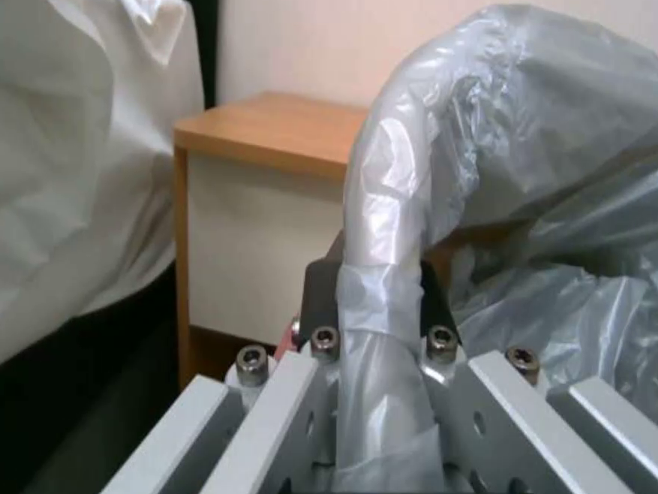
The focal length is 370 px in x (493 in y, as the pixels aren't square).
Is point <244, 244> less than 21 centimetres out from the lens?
no
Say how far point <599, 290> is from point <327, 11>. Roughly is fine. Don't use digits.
fifty-three centimetres
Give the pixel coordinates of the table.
<253, 223>
